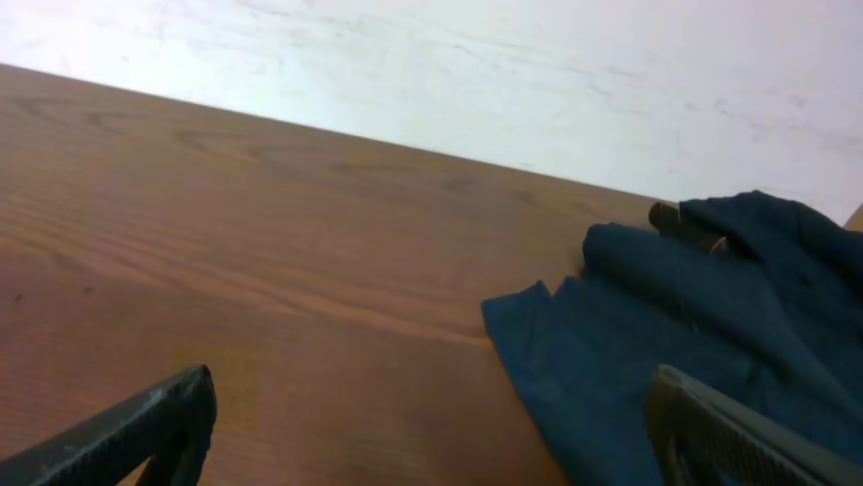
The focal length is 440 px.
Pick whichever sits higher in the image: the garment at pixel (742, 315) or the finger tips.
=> the garment at pixel (742, 315)
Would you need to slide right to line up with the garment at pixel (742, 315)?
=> yes
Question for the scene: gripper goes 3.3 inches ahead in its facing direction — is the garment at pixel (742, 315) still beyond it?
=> yes
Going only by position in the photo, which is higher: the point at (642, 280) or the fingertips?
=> the point at (642, 280)
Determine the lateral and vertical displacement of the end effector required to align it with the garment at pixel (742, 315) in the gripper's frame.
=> 8.9 inches to the right, 4.2 inches down
